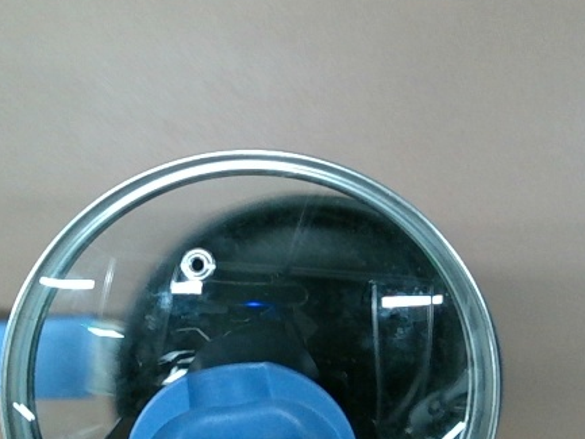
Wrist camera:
Q1. which of the spot at (301, 274) and the spot at (183, 93) does the camera see from farther away
A1. the spot at (183, 93)

Q2. From this vantage point, how far off is the spot at (584, 384) (millimeters)?
A2. 320 mm

Q3. Please compute the straight-line distance between the spot at (20, 96) and the spot at (322, 22). I need it in millimeters.
A3. 176 mm

Q4. depth from camera for the spot at (20, 96)
I need it in millimeters.
A4. 296 mm

